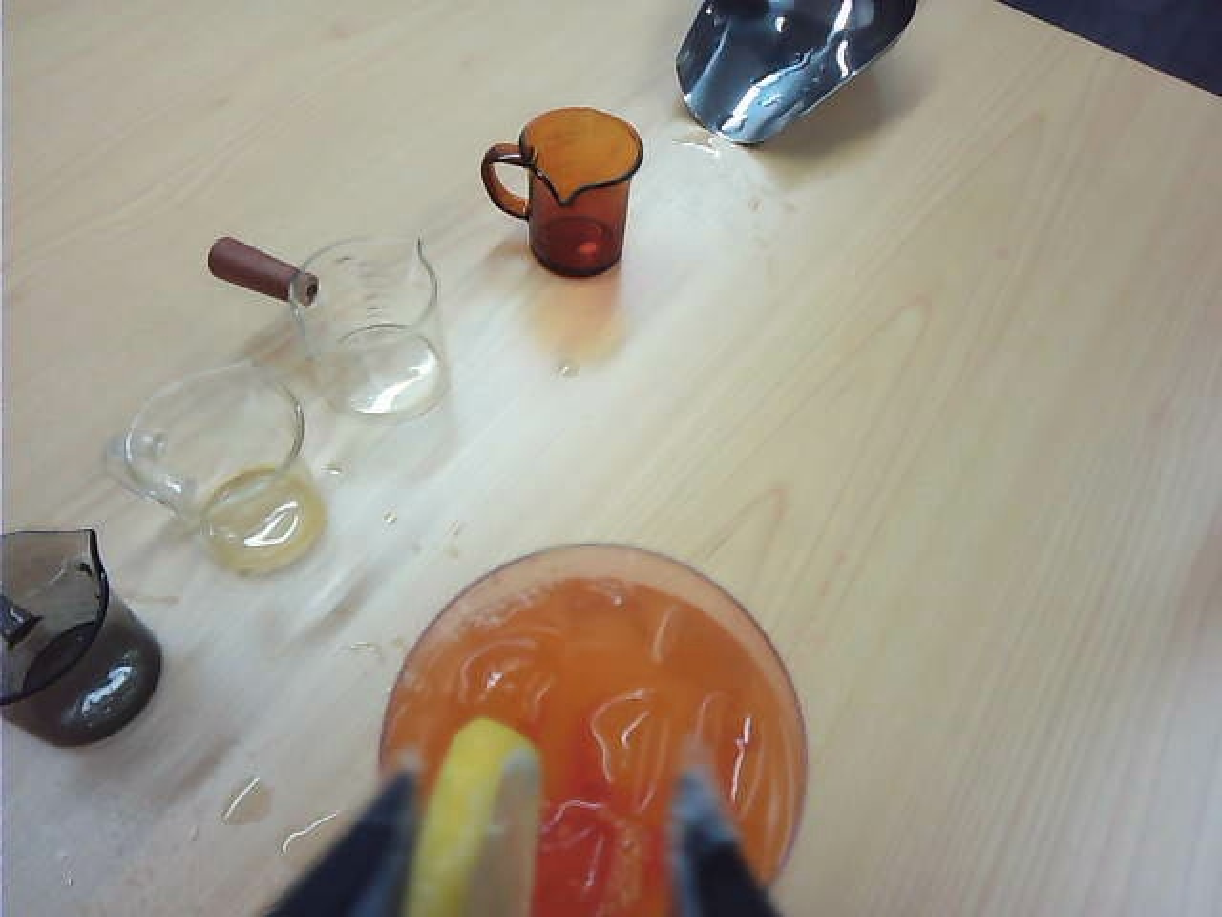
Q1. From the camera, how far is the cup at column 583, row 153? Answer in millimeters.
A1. 424 mm

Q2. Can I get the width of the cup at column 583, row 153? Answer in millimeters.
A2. 77 mm

